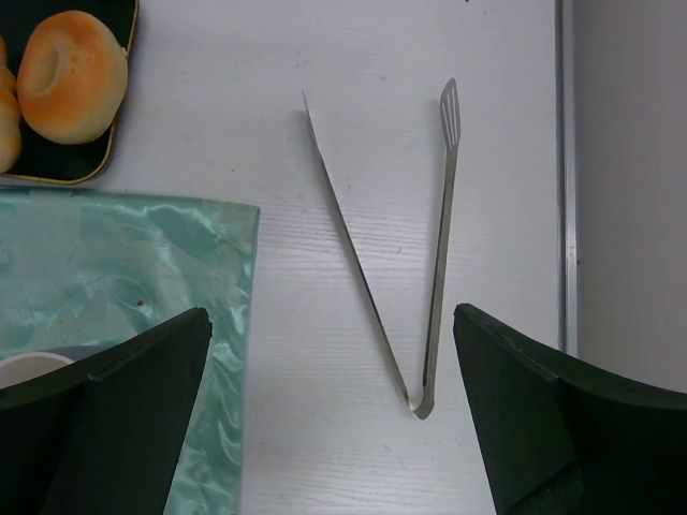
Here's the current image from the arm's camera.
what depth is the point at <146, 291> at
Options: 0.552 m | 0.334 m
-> 0.334 m
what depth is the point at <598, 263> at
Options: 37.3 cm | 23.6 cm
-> 37.3 cm
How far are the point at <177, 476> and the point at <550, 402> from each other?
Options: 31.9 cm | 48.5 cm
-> 31.9 cm
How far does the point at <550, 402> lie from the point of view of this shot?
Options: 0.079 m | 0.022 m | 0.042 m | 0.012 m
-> 0.079 m
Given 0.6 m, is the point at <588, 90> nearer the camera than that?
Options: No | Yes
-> Yes
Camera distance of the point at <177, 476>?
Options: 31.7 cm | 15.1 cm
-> 31.7 cm
